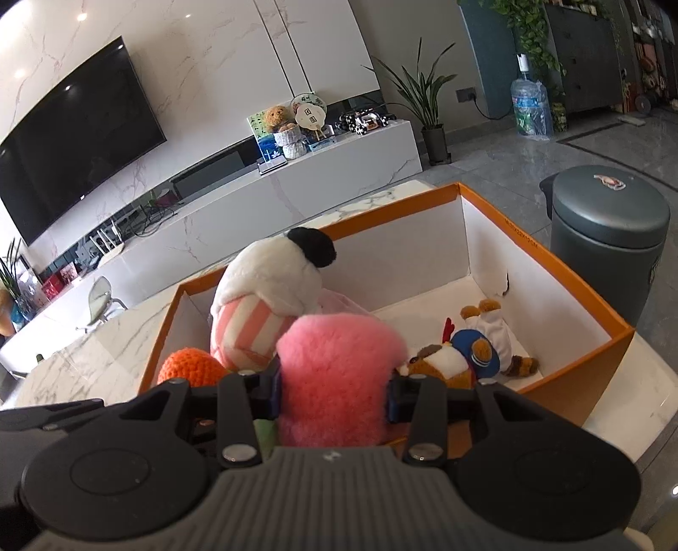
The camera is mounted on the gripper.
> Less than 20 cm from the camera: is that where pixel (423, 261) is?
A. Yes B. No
B.
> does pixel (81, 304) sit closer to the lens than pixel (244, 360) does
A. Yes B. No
B.
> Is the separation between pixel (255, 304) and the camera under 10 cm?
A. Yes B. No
B.
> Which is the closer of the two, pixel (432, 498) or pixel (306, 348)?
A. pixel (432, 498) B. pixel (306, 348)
A.
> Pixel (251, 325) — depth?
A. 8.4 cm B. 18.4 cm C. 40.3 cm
B.
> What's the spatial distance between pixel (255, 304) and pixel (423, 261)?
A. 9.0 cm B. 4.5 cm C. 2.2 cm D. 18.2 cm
D.
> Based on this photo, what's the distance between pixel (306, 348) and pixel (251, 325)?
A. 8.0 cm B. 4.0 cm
A.
